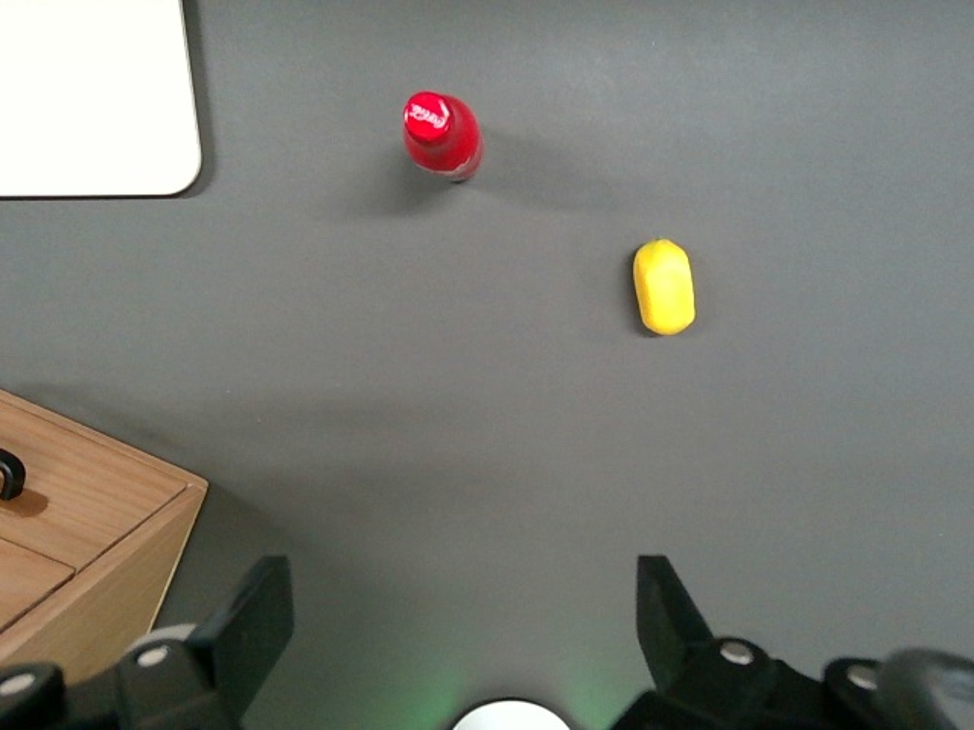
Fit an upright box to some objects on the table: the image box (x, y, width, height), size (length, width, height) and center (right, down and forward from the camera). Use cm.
1. red bottle: [403, 91, 79, 91]; [4.2, 4.1, 18.3]; [-2.4, -15.1, 41.3] cm

